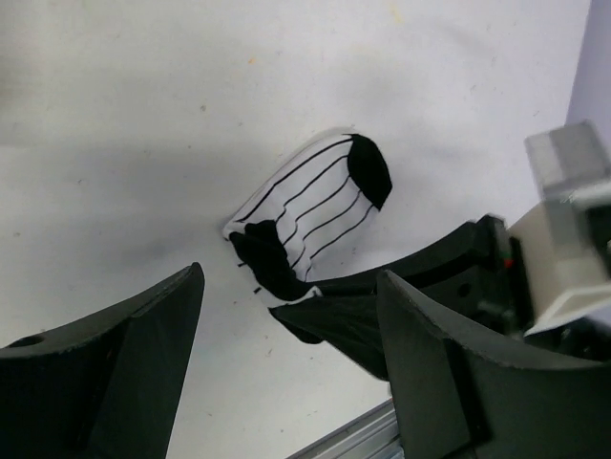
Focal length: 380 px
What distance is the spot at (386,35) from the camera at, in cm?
The spot at (386,35) sits about 29.3 cm away.
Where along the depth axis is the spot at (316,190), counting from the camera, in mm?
The spot at (316,190) sits about 281 mm away.
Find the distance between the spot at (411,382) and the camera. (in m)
Estimated at 0.101 m.
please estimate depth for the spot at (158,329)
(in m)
I'd say 0.105 m.
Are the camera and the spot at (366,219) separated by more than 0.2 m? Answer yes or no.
yes
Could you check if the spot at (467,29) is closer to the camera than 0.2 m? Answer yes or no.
no
